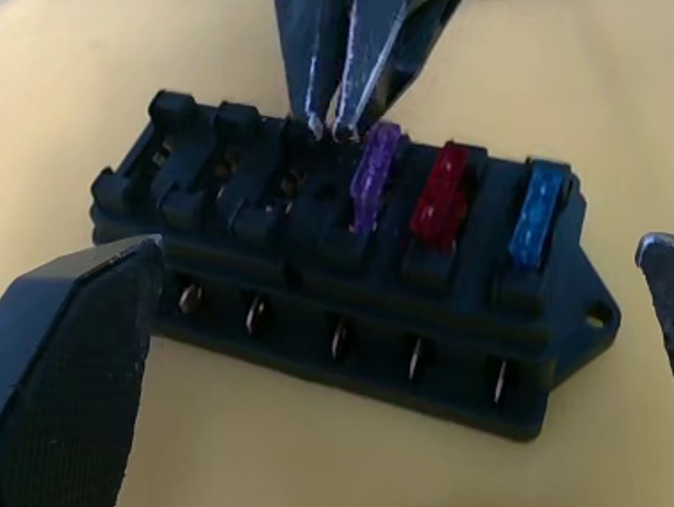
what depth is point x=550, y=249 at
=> Roughly 4.8 in from the viewpoint.
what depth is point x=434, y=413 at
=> Roughly 5.1 in from the viewpoint.
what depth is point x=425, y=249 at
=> Roughly 4.8 in from the viewpoint.
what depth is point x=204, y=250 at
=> Roughly 5.1 in from the viewpoint.
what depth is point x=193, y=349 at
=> Roughly 5.7 in from the viewpoint.
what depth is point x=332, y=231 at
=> Roughly 4.9 in from the viewpoint.
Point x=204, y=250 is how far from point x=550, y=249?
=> Roughly 2.4 in in a straight line.
